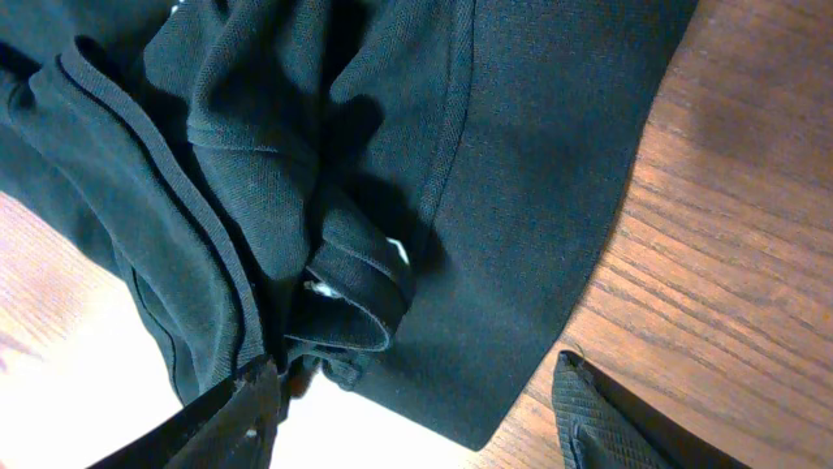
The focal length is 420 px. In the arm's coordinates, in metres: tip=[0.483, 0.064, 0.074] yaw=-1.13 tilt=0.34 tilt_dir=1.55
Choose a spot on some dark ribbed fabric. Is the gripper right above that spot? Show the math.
Dark ribbed fabric: at (241, 137)
Going straight down, the gripper lands at: (473, 272)
Error right in the image ≈ -0.068 m
Error up in the image ≈ 0.052 m
Image right, in the arm's axes = (cos(yaw), sin(yaw)) = (cos(-1.13), sin(-1.13)) = (0.427, -0.904)
Image up, in the arm's axes = (-sin(yaw), cos(yaw)) = (0.904, 0.427)
Move = error right × image right + error up × image up = -0.068 × (0.427, -0.904) + 0.052 × (0.904, 0.427) = (0.018, 0.084) m
Target = tip + move = (0.483, 0.064) + (0.018, 0.084) = (0.501, 0.148) m
Length of the move = √(0.018² + 0.084²) = 0.086 m
Lined up (within 0.02 m)? 0.086 ≥ 0.02, so no
